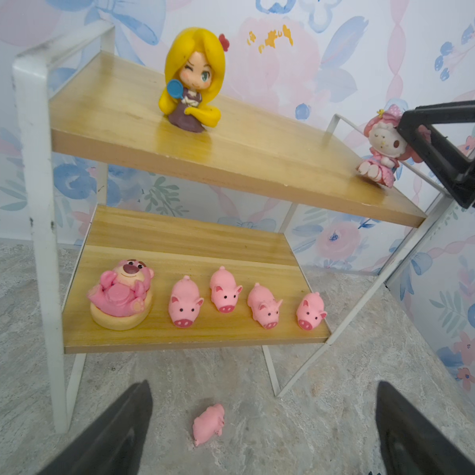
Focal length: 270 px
Q: If you average the pixel positions of the toppled pig and the pink doll, is the result to the left or right of the toppled pig?
A: right
Q: Does reaching the toppled pig with the camera take a longer move than reaching the pink doll?
A: yes
Q: A caption banner slides in from one edge of the photo. From which edge, top or bottom, must it come to cover the toppled pig before the pink doll?
A: bottom
Q: If the items were listed from top to bottom as they appear in the image, would the toppled pig come before the pink doll?
A: no
Q: For someone standing behind the camera and looking the same way, is the pink doll to their left or right?
A: right
Q: Fill the blank with left or right so the sentence is incorrect for the camera view: 'The gripper is not to the ___ of the toppled pig.'
A: right
